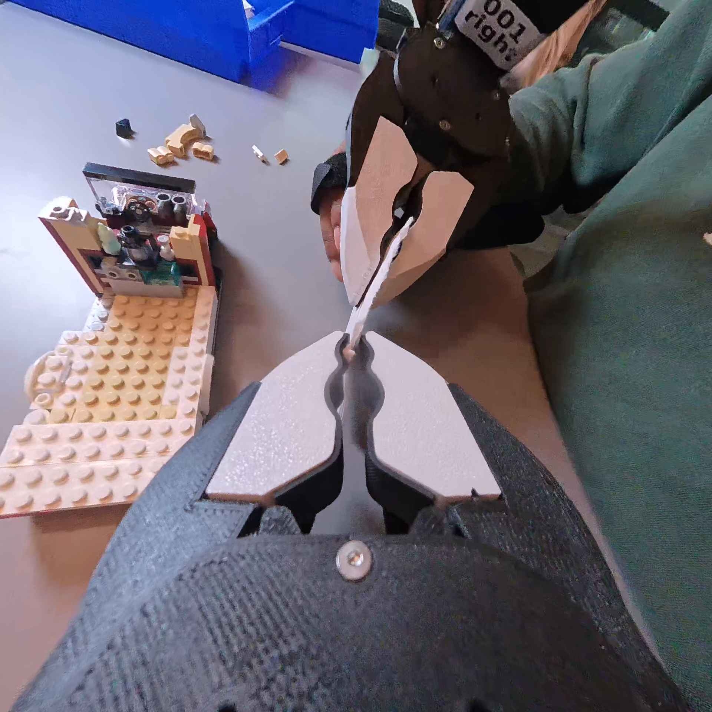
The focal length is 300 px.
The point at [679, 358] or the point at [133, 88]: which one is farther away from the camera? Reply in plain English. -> My answer is the point at [133, 88].
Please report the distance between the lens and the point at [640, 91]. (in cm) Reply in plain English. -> 23.4 cm, roughly.
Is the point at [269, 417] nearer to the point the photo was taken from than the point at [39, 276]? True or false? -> True
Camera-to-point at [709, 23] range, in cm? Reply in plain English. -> I'd say 19.9 cm.
